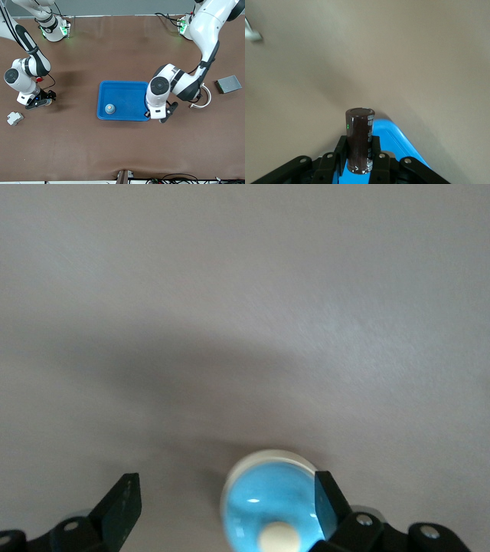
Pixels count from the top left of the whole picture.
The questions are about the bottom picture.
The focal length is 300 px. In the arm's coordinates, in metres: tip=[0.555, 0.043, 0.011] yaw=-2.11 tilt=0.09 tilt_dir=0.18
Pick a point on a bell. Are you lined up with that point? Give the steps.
Bell: pixel (269, 506)
Where the gripper would land: (227, 477)
Error right in the picture ≈ 0.023 m
Error up in the picture ≈ -0.009 m
Picture right, in the arm's axes = (cos(yaw), sin(yaw)) = (cos(-2.11), sin(-2.11)) = (-0.513, -0.858)
Picture up, in the arm's axes = (-sin(yaw), cos(yaw)) = (0.858, -0.513)
Move = error right · picture right + error up · picture up = 0.023 · (-0.513, -0.858) + (-0.009) · (0.858, -0.513) = (-0.020, -0.015) m
New position = tip + move = (0.555, 0.043) + (-0.020, -0.015) = (0.535, 0.028) m
Length of the move = √((-0.020)² + (-0.015)²) = 0.025 m
Lined up (within 0.02 m)? 0.025 ≥ 0.02, so no
